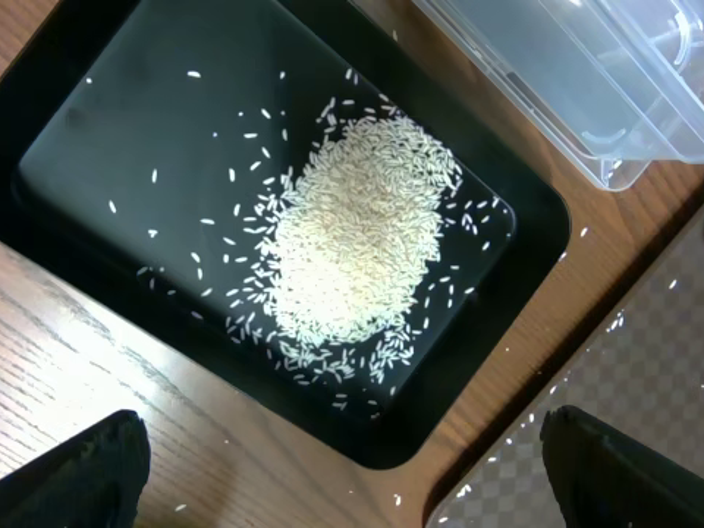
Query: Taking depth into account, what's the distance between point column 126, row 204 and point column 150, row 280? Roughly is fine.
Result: 43 mm
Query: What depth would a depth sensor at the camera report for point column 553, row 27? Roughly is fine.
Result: 227 mm
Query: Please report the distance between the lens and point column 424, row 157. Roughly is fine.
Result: 287 mm
